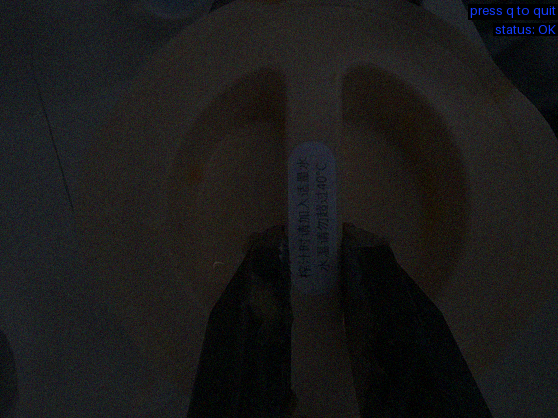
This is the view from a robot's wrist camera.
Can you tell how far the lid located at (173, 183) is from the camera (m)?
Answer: About 0.112m.
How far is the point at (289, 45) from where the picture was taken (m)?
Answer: That's 0.113m.
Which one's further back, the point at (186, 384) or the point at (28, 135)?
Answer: The point at (28, 135) is further away.
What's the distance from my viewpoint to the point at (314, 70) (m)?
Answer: Roughly 0.109m.
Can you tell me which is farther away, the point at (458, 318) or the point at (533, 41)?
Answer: The farther one is the point at (533, 41).
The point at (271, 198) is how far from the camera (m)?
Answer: Around 0.117m.
